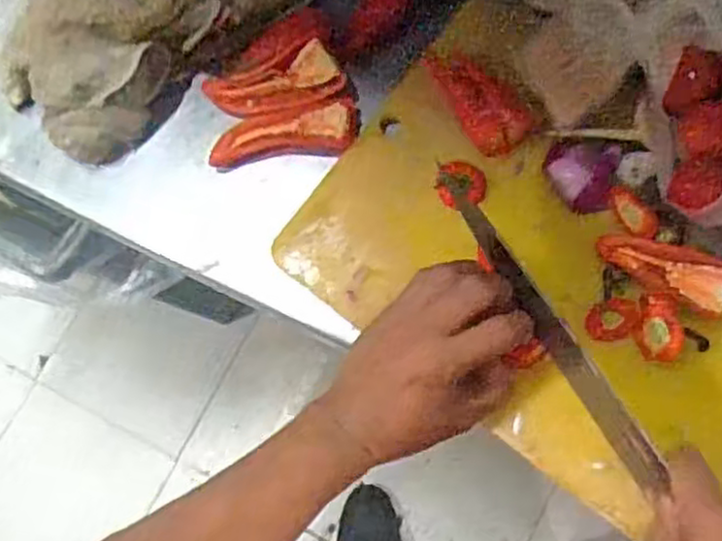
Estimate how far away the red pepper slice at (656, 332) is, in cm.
42.8
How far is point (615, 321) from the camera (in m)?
0.435
